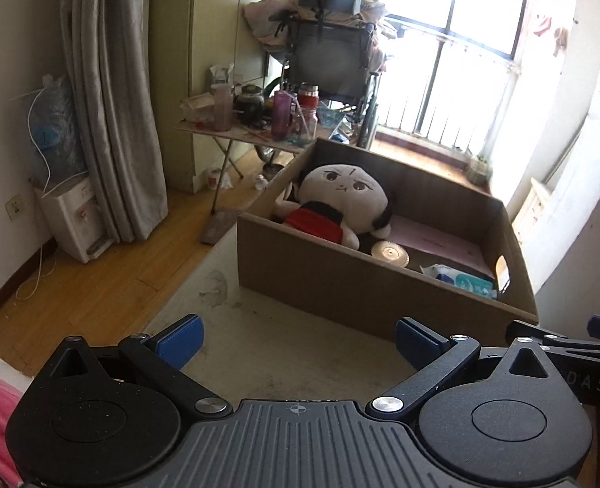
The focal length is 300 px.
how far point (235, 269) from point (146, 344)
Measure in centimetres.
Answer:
33.2
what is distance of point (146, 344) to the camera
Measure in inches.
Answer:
3.7
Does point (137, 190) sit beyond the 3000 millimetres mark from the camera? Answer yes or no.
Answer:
No
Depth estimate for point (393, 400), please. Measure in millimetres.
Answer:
63
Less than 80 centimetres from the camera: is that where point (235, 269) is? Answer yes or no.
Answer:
Yes
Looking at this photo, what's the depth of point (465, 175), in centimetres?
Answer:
201.7
